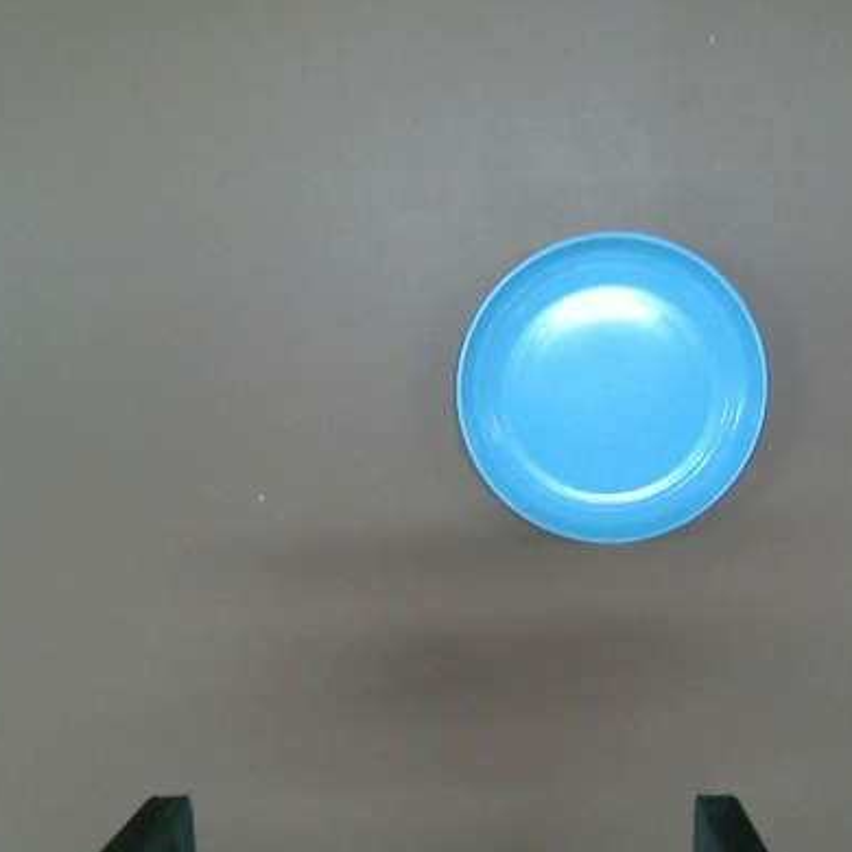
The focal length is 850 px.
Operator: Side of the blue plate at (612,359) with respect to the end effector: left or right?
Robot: right
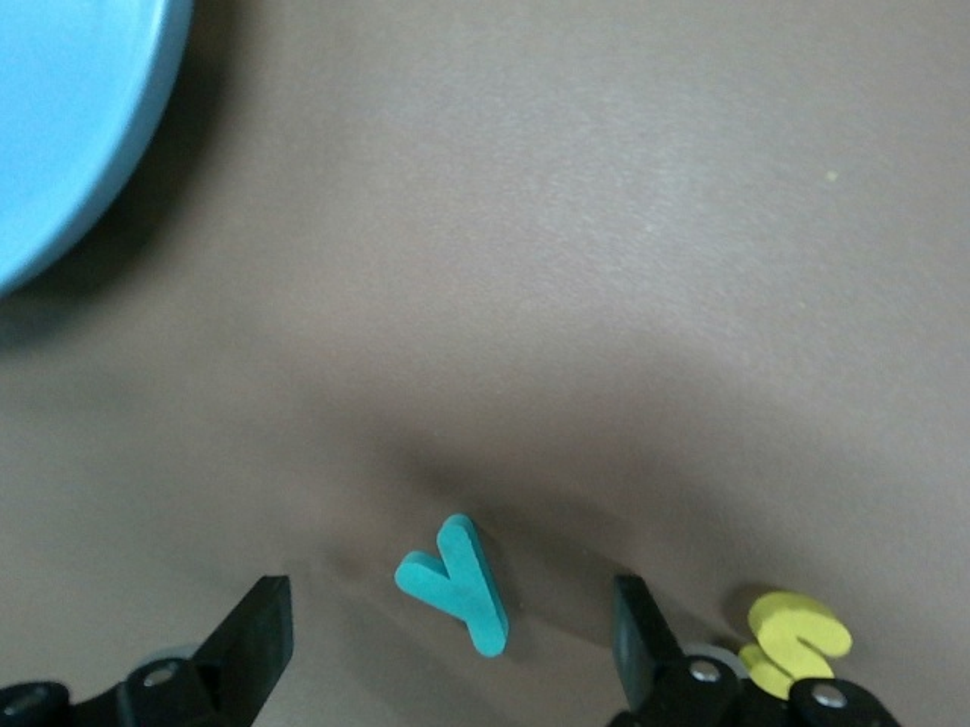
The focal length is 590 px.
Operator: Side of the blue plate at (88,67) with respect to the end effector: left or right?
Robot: left
